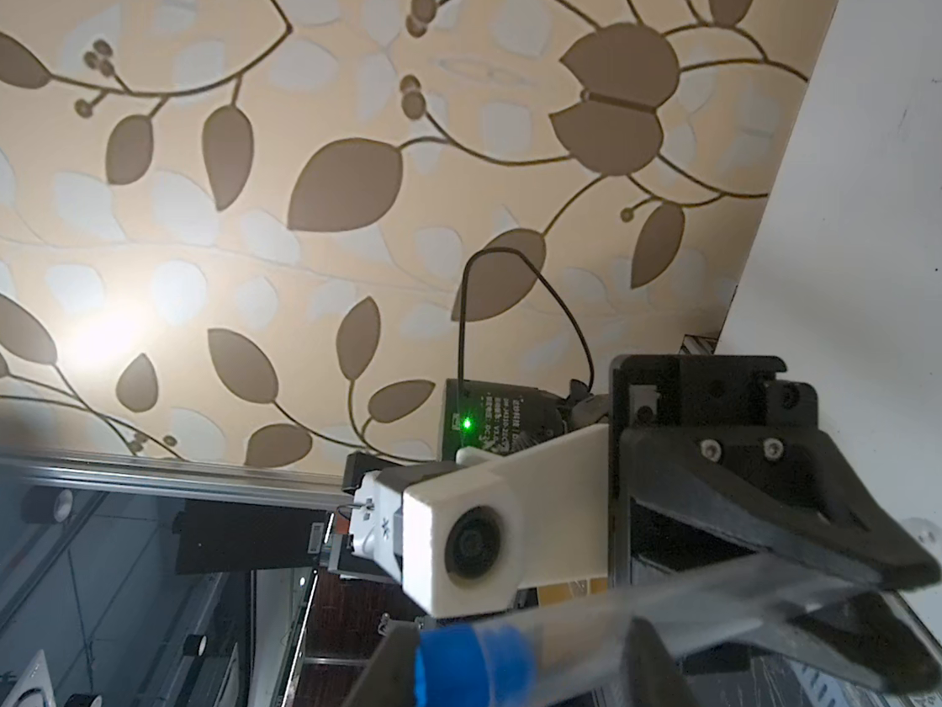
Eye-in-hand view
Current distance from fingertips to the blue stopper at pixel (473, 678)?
about 0.3 inches
